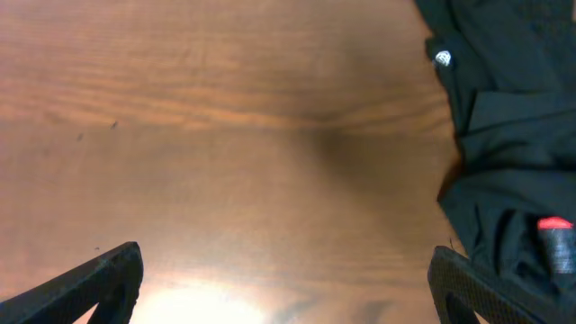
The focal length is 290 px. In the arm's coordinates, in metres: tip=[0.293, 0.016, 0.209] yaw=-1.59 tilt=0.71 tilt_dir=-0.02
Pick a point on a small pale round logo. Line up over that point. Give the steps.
Small pale round logo: pixel (443, 58)
Spot straight below the gripper: (284, 251)
Gap right in the picture: about 0.189 m
Gap up in the picture: about 0.224 m
Picture right, in the arm's axes = (cos(yaw), sin(yaw)) = (cos(-1.59), sin(-1.59)) = (-0.019, -1.000)
Picture up, in the arm's axes = (-sin(yaw), cos(yaw)) = (1.000, -0.019)
Move = gap right * picture right + gap up * picture up = 0.189 * (-0.019, -1.000) + 0.224 * (1.000, -0.019) = (0.220, -0.193) m
Goal = tip + move = (0.293, 0.016) + (0.220, -0.193) = (0.513, -0.177) m
Length of the move = sqrt(0.220^2 + (-0.193)^2) = 0.293 m
Already lined up (within 0.02 m)? 0.293 >= 0.02, so no
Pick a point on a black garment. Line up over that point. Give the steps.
Black garment: pixel (505, 40)
Spot straight below the gripper: (284, 251)
Gap right in the picture: about 0.255 m
Gap up in the picture: about 0.238 m
Picture right, in the arm's axes = (cos(yaw), sin(yaw)) = (cos(-1.59), sin(-1.59)) = (-0.019, -1.000)
Picture up, in the arm's axes = (-sin(yaw), cos(yaw)) = (1.000, -0.019)
Move = gap right * picture right + gap up * picture up = 0.255 * (-0.019, -1.000) + 0.238 * (1.000, -0.019) = (0.233, -0.260) m
Goal = tip + move = (0.293, 0.016) + (0.233, -0.260) = (0.526, -0.244) m
Length of the move = sqrt(0.233^2 + (-0.260)^2) = 0.349 m
Already lined up (within 0.02 m)? 0.349 >= 0.02, so no
